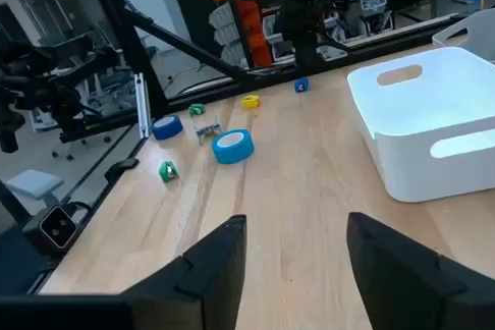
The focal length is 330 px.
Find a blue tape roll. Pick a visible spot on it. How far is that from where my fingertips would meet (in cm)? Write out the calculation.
Where the fingertips would meet: pixel (296, 226), depth ≈ 10.9 cm
Blue tape roll: pixel (232, 146), depth ≈ 41.5 cm
Ahead = object depth − fingertip depth = 41.5 − 10.9 = 30.6 cm
Right of the fingertips ≈ -5.0 cm
Down from the fingertips ≈ -4.9 cm
Total distance = √(ahead² + right² + down²) = √(30.6² + (-5.0)² + (-4.9)²) = 31.4 cm
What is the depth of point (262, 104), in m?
0.56
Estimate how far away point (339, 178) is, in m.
0.34
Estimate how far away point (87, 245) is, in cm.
35.9
